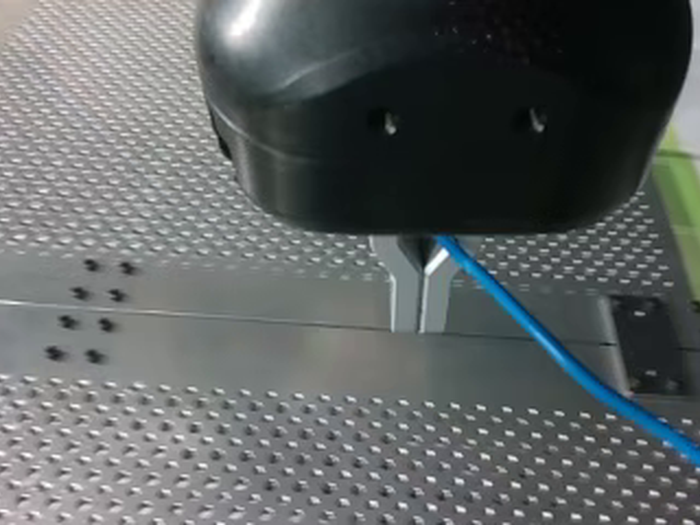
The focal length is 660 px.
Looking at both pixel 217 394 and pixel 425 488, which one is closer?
pixel 425 488

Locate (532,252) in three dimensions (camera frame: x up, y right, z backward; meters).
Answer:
(0.009, 0.170, -0.613)

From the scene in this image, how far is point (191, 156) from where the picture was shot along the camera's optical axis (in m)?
0.679

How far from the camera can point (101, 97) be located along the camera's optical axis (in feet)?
2.415

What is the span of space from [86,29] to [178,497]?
613 millimetres

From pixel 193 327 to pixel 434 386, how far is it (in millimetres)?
198

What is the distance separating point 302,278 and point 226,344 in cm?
9.1

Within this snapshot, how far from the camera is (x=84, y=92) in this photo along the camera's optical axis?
74.1 centimetres

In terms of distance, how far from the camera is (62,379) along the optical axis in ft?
1.646

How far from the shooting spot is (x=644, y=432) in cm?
49.4

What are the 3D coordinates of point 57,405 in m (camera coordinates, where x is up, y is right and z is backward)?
(-0.104, -0.211, -0.487)

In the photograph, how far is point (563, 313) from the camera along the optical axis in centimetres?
56.6

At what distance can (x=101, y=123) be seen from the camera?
70.5cm

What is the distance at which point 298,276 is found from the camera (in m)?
0.579

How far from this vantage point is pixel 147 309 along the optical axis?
21.61 inches

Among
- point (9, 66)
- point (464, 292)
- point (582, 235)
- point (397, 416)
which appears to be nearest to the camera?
point (397, 416)

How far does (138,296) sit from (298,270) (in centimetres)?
13.4

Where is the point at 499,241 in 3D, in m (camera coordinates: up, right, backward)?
(0.020, 0.141, -0.621)

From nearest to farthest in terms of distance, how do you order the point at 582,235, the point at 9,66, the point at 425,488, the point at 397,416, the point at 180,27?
the point at 425,488 < the point at 397,416 < the point at 582,235 < the point at 9,66 < the point at 180,27

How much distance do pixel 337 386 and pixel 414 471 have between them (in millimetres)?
88

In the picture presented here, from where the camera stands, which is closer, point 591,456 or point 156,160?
point 591,456

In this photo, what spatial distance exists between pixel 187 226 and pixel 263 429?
22.0cm
